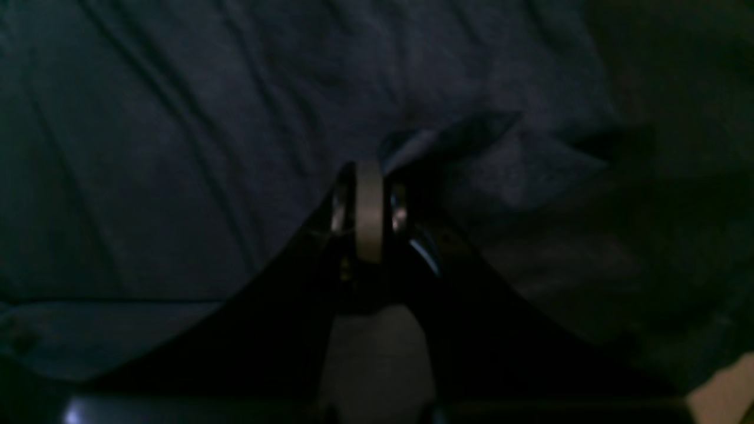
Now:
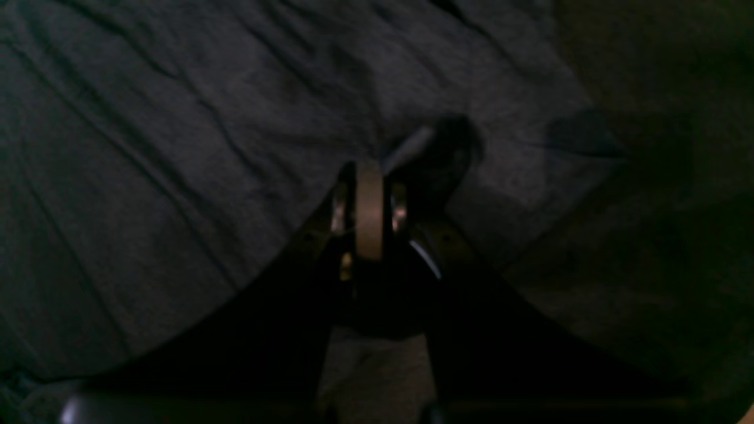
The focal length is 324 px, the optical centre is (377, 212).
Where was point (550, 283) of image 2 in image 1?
[539, 231]
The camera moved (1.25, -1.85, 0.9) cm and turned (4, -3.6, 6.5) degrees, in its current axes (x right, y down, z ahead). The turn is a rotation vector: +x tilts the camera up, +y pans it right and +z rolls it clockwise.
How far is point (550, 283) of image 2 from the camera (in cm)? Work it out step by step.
Same point in image 1: (539, 231)
Lens distortion: small
Without the rotation = (539, 231) rotated by (-4, 3.6, -6.5) degrees = (569, 234)
Shift in y = 234 − 283 = -49 px
Pixels from centre = 234 − 212 = 22 px
Depth = (focal length × move down − pixels from centre × move ahead) ÷ shift = (324 × (-1.85) − 22 × 0.9) ÷ (-49) = (-599.4 − 19.8) ÷ (-49) = -619.2 ÷ (-49) = 12.6 cm
